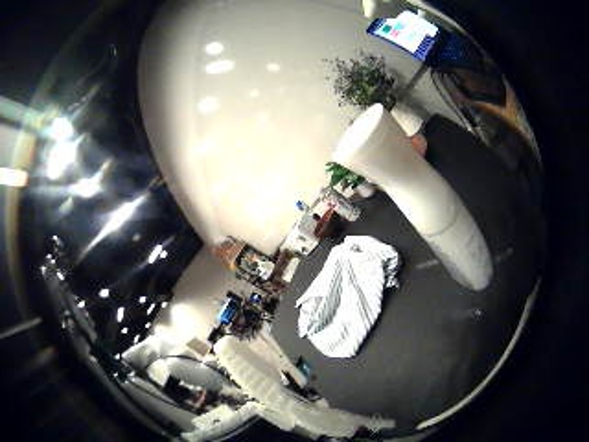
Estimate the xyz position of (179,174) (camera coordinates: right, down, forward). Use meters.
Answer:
(-1.944, -0.758, 1.907)

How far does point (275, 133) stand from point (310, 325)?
0.996 m

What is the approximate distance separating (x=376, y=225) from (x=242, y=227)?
206.3 cm

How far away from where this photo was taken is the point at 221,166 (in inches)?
50.76

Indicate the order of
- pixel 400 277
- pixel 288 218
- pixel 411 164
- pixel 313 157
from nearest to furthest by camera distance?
pixel 411 164 < pixel 400 277 < pixel 313 157 < pixel 288 218

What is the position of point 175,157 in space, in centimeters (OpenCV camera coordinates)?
(-176.8, -91.9, 159.4)

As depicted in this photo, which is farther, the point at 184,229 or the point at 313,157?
the point at 184,229

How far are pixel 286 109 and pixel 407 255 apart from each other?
860 millimetres

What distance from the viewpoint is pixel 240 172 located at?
1236 mm

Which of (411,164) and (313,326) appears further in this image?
(313,326)

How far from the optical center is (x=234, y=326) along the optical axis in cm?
363.8

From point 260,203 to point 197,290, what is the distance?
5979 millimetres

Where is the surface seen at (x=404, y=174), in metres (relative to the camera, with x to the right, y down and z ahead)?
(0.072, -0.028, 0.071)

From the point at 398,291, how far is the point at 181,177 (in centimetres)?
291.4

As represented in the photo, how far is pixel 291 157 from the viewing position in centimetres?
89.6

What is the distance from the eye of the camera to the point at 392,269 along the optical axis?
0.776 feet

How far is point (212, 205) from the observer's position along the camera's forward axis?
2.108 m

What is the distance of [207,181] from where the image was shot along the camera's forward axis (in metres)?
1.646

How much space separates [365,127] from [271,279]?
5.971 ft

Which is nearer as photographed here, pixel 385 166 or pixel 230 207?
pixel 385 166

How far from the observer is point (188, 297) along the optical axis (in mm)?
4479

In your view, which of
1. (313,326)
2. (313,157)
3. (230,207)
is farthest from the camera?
(230,207)

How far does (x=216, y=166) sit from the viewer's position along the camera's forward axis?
1.328 meters
